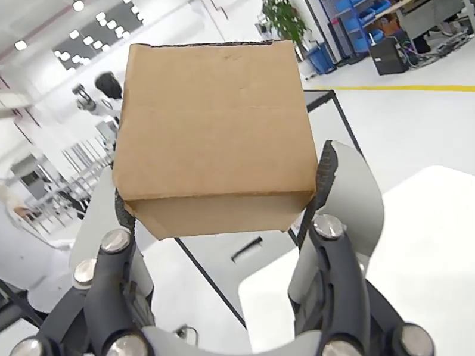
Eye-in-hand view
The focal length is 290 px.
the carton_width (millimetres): 79
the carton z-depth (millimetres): 119
